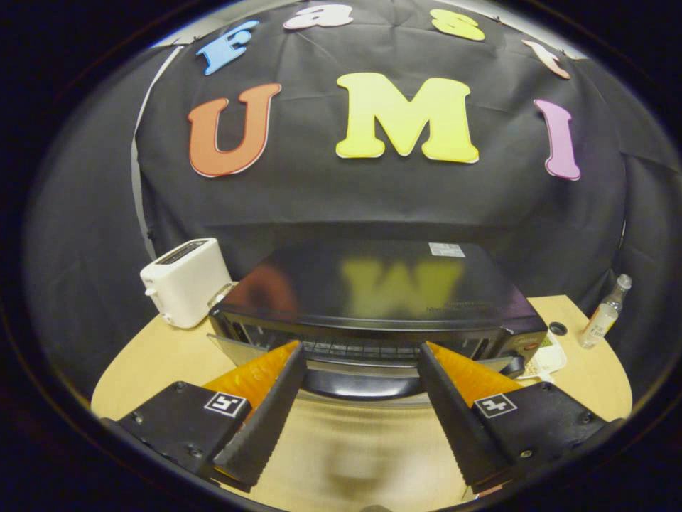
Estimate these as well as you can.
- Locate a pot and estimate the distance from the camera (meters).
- can't see any pot
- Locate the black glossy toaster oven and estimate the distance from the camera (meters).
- column 374, row 291, 0.225 meters
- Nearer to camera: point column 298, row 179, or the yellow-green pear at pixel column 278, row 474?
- not found
